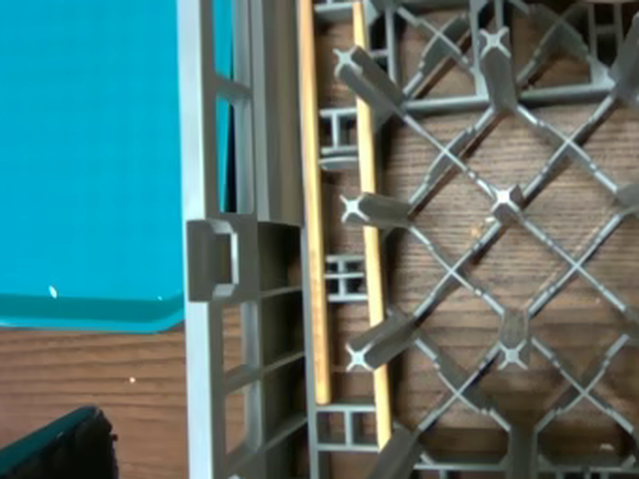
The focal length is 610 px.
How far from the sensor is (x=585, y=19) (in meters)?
0.261

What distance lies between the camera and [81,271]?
1.188ft

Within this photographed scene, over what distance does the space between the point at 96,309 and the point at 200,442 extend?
0.491 feet

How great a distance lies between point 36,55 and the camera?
1.232 feet

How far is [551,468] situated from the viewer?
26.2 cm

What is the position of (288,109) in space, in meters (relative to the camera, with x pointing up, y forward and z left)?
(0.060, 0.286, 0.014)

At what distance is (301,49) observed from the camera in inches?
11.70

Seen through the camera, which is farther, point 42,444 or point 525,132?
point 525,132

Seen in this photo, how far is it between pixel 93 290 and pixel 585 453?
0.271m

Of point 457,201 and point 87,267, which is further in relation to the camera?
point 87,267

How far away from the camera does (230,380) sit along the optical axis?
0.243m

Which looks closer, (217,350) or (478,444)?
(217,350)

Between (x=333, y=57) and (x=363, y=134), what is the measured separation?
59mm

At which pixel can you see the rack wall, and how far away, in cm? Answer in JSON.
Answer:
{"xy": [213, 260], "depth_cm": 24.1}

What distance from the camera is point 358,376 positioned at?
0.997ft

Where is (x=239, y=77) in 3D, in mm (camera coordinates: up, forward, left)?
(68, 262, 33)

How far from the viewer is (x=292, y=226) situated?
0.293 m

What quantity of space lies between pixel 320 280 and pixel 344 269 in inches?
0.51
